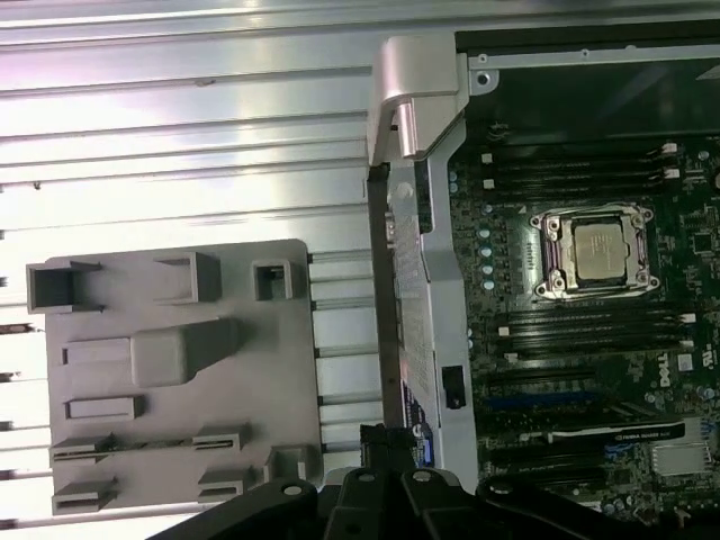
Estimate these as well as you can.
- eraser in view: nope
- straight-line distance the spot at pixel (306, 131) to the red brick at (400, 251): no red brick in this image
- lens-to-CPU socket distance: 35 centimeters
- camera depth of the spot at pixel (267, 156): 38 centimeters
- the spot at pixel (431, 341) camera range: 21 centimeters
